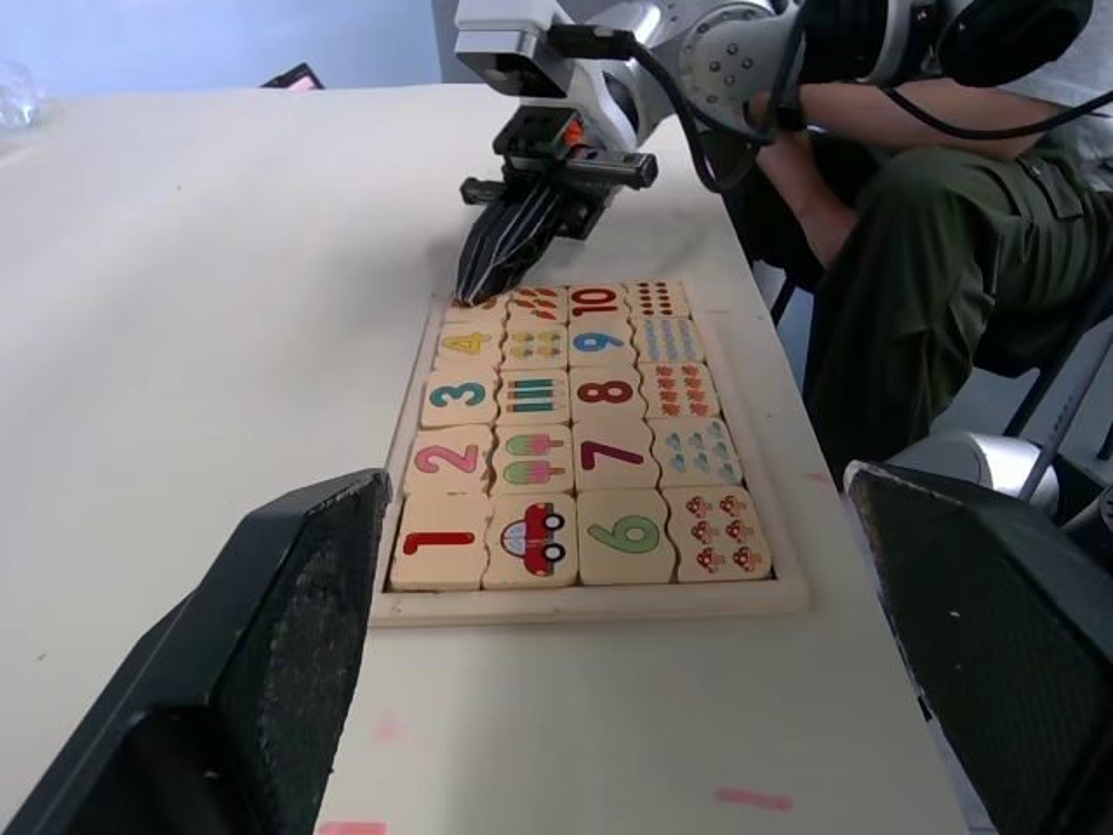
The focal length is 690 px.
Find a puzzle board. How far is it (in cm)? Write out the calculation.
Location: (578, 468)
Endpoints: (390, 459), (755, 446)
Apparent size = sqrt((755 - 390)^2 + (459 - 446)^2) = 365 px
Actual size: about 13.4 cm
Distance from the camera = focal length * actual size / apparent size = 690 * 13.4 / 365 = 25.3 cm
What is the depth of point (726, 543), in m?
0.21
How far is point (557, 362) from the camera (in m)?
0.29
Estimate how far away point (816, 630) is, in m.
0.19
